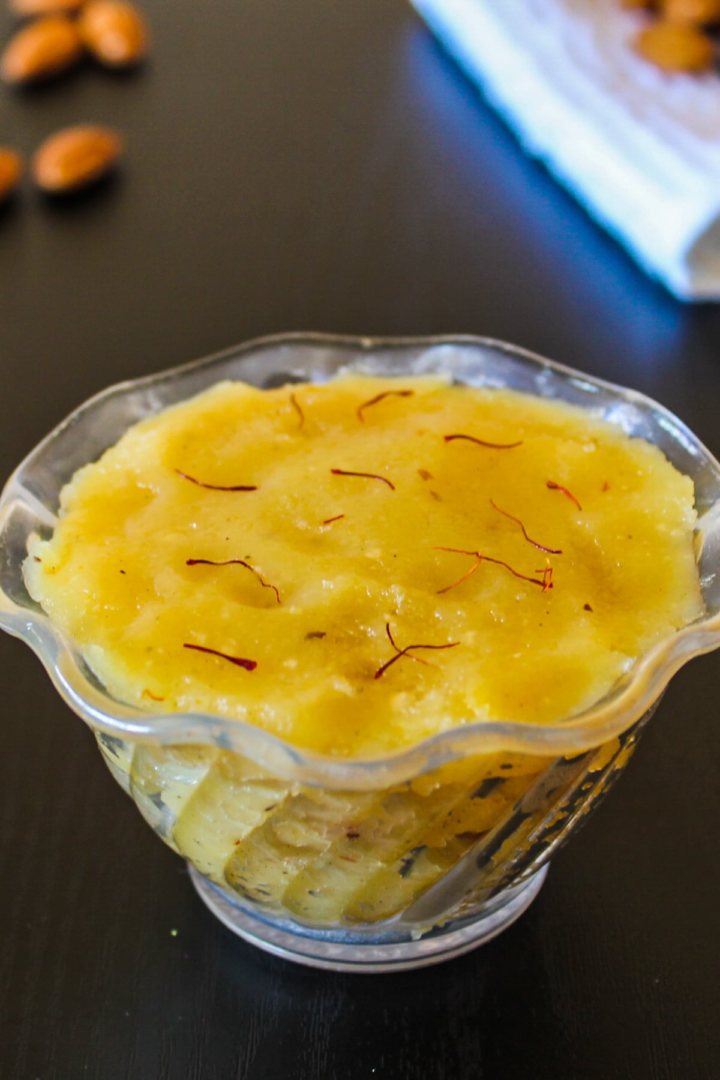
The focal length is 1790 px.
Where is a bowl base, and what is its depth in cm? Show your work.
Location: (363, 943)
Endpoints: (220, 920), (521, 914)
Span in the image = √((521 - 220)² + (920 - 914)²) = 301 px
Real span ≈ 4.3 cm
Depth = focal length · real span / span in the image = 1790 · 4.3 / 301 = 25.6 cm
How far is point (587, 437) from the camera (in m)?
0.270
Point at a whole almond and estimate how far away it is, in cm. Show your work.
Location: (75, 158)
Endpoints: (33, 176), (120, 137)
Span in the image = √((120 - 33)² + (176 - 137)²) = 95 px
Real span ≈ 2.3 cm
Depth = focal length · real span / span in the image = 1790 · 2.3 / 95 = 43.3 cm
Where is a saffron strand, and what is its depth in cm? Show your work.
Location: (236, 564)
Endpoints: (188, 558), (276, 587)
Span in the image = √((276 - 188)² + (587 - 558)²) = 93 px
Real span ≈ 1.3 cm
Depth = focal length · real span / span in the image = 1790 · 1.3 / 93 = 25.0 cm
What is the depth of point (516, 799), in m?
0.228
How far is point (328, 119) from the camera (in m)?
0.466
